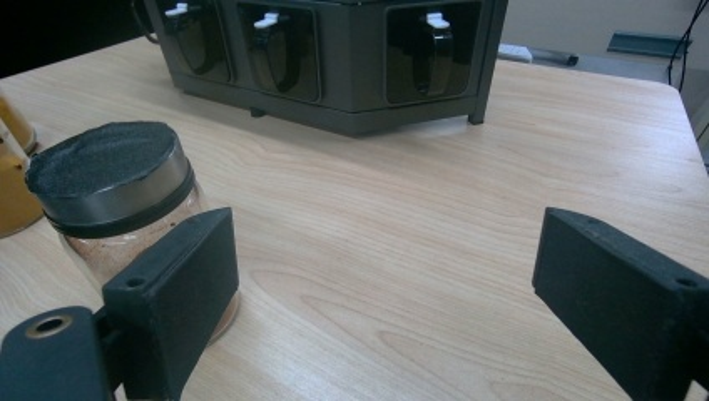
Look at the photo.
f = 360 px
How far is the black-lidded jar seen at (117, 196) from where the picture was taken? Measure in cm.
12.5 centimetres
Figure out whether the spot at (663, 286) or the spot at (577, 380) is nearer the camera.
the spot at (663, 286)
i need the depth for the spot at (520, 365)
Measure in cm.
17.3 centimetres
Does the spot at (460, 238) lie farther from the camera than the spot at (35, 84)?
no
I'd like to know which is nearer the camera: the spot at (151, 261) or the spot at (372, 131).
the spot at (151, 261)
